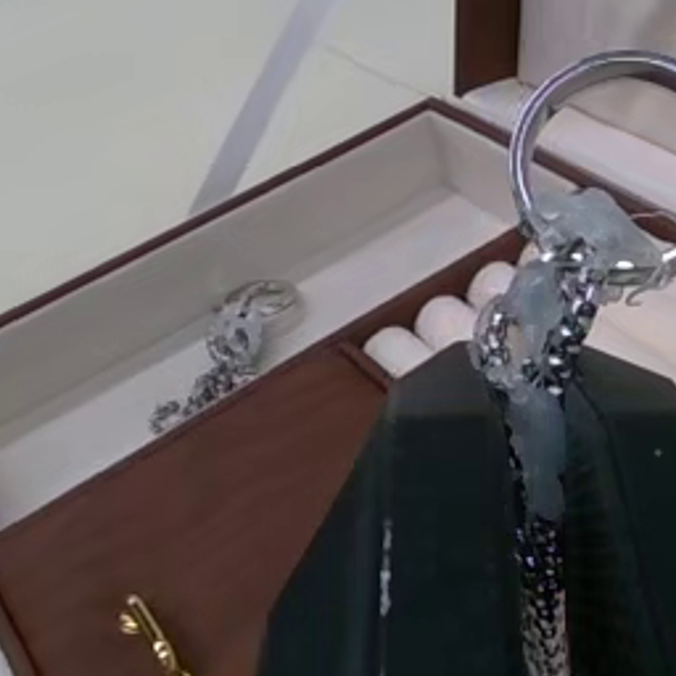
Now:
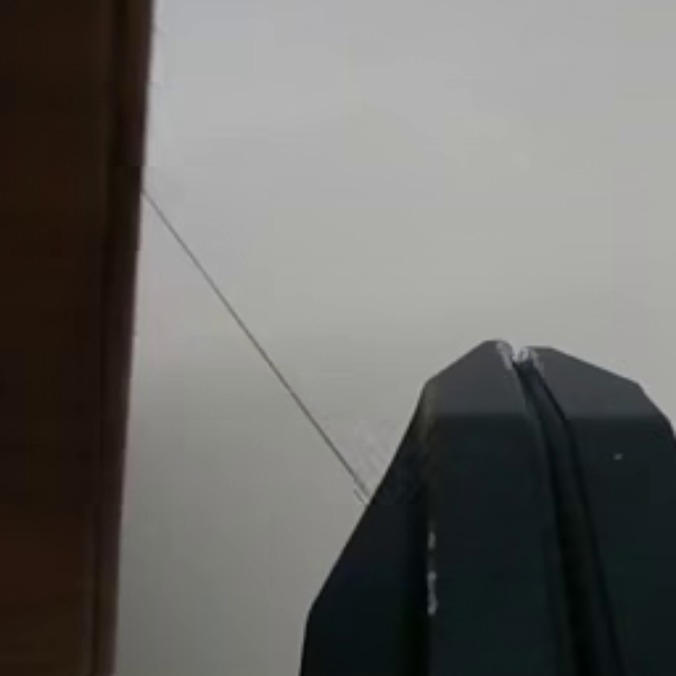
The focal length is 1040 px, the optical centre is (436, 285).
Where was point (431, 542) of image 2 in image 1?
on the gripper
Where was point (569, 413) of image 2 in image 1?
on the gripper
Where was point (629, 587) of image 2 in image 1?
on the gripper
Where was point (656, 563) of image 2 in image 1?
on the gripper
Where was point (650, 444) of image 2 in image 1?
on the gripper
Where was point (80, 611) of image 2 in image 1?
on the gripper
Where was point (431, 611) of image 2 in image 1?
on the gripper
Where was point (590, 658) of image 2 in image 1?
on the gripper
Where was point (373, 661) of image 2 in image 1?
on the gripper
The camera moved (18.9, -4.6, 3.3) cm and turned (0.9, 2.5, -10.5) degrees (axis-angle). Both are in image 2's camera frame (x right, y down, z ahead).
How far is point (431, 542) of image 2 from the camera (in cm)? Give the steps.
Match in image 1: it moves with the camera, so can't triangulate
Depth ≈ 6.5 cm
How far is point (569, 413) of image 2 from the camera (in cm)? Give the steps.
Match in image 1: it moves with the camera, so can't triangulate
Depth ≈ 7.5 cm
